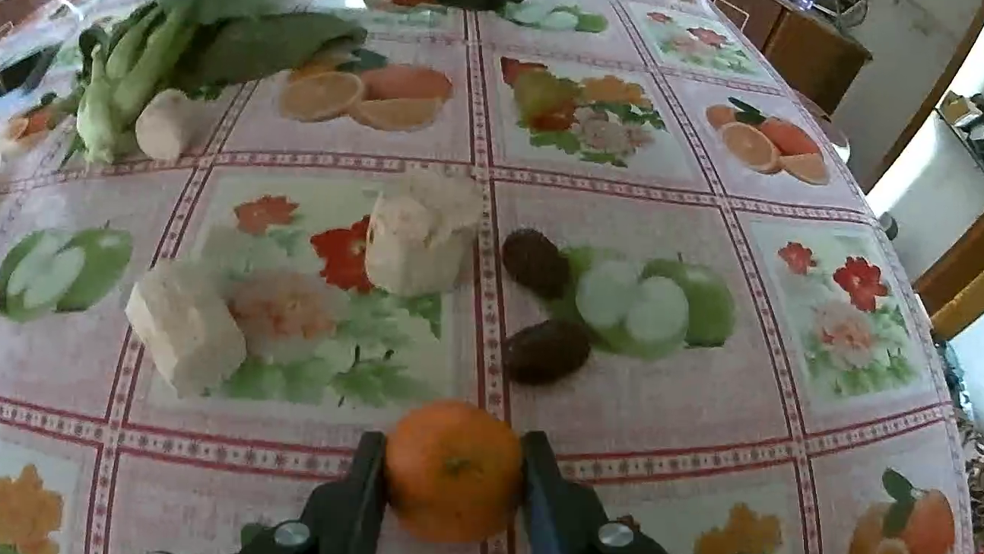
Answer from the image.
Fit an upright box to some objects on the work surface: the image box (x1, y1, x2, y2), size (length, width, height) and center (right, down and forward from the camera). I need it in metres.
- dark brown oval fruit: [501, 228, 570, 300]; [0.024, 0.015, 0.015]; [0.014, -0.003, 0.160] m

